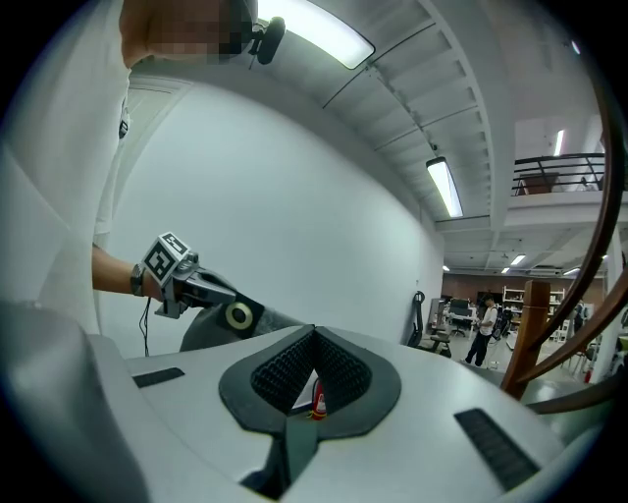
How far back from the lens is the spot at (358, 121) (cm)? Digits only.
108.0

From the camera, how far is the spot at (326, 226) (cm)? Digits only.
98.6

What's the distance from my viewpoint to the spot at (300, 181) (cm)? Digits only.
88.3

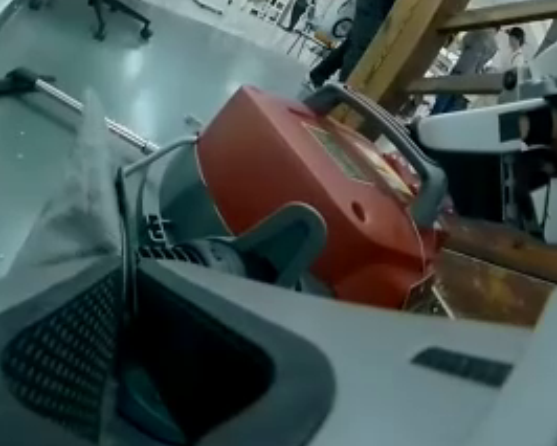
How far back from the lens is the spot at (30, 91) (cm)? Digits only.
56.7

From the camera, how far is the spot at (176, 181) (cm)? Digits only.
23.7

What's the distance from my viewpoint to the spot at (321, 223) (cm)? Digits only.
14.9

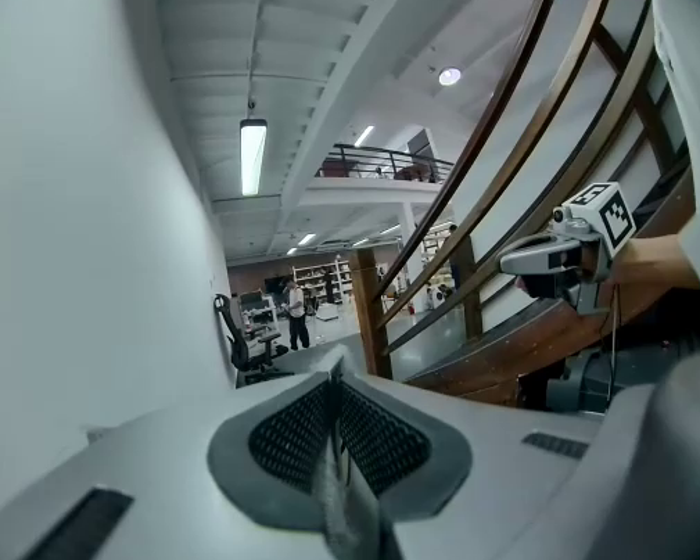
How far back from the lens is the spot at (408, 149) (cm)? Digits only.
597.2

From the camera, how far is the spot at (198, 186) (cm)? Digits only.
176.0

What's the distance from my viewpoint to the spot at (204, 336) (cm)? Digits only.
131.8

